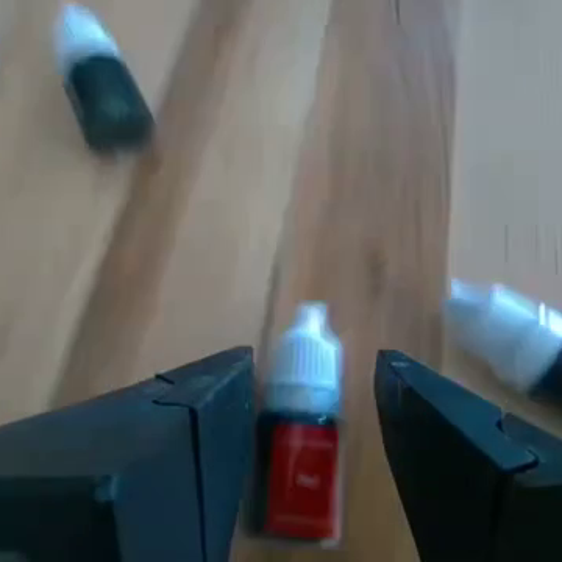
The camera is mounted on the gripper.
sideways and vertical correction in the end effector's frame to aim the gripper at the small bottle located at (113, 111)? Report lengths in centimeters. Move the gripper 5.2 centimeters left and 5.1 centimeters up.
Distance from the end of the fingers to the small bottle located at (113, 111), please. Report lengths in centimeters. It's 8.5 centimeters.
